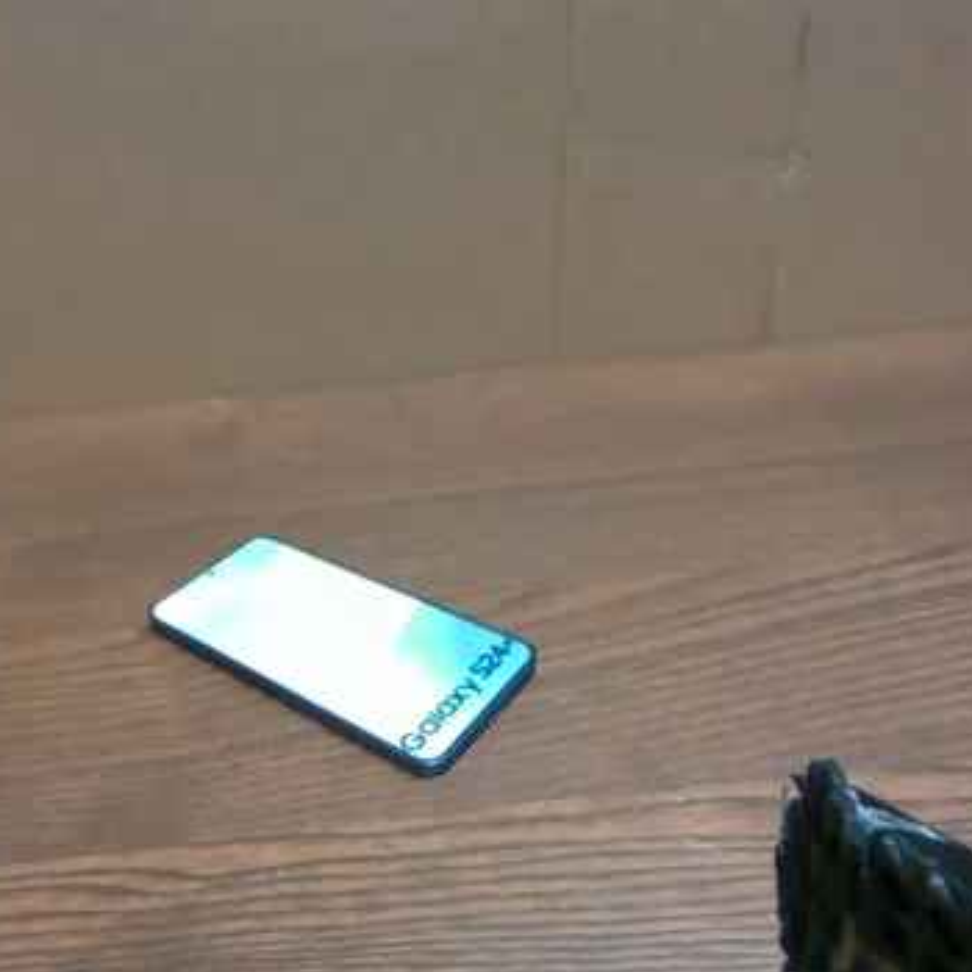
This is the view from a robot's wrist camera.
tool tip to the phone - 0.264 m
